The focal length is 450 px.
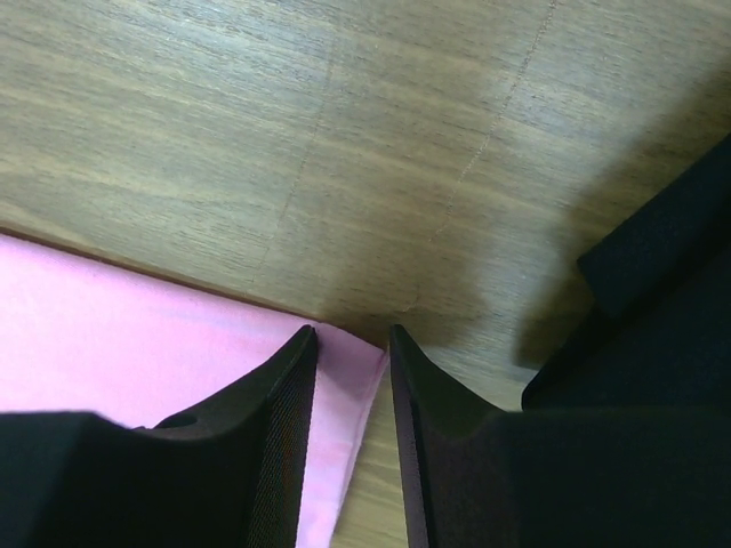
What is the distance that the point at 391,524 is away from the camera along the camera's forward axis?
192mm

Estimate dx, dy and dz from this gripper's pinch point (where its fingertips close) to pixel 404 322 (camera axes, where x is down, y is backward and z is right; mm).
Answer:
(-4, -1, 17)

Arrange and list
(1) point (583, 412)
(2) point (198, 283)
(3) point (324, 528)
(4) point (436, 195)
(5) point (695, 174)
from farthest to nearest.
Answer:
(3) point (324, 528) → (2) point (198, 283) → (4) point (436, 195) → (5) point (695, 174) → (1) point (583, 412)

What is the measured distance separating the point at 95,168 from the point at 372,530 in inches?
7.02

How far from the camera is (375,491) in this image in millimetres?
186

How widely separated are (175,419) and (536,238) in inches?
4.13

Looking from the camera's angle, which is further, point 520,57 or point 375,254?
point 375,254

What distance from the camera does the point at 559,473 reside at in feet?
0.102

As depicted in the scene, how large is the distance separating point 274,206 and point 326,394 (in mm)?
71

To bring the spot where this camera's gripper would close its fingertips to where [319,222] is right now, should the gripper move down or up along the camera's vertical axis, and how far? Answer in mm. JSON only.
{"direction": "up", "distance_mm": 36}

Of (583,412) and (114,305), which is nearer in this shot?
(583,412)

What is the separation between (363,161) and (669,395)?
0.099 m

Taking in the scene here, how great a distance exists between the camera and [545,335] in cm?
14.4

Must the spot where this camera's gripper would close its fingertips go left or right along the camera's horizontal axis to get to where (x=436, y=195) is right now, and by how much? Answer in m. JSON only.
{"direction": "right", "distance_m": 0.025}

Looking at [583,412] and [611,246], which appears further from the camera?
[611,246]

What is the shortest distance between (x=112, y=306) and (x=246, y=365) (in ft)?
0.175

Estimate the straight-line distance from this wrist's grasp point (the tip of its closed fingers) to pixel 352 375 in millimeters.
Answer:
19

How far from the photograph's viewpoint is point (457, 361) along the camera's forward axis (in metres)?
0.153

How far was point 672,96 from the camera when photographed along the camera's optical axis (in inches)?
4.38

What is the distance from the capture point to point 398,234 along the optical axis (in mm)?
137

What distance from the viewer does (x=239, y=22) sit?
4.67 inches

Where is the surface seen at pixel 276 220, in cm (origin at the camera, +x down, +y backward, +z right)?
(-1.8, -14.1, -2.8)

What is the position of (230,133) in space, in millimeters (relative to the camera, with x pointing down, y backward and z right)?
(-42, -132, -40)

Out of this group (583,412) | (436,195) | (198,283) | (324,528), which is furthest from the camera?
(324,528)

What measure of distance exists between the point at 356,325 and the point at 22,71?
128 mm

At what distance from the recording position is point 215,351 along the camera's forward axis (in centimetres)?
16.5

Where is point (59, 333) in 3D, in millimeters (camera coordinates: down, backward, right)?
(22, -173, -119)
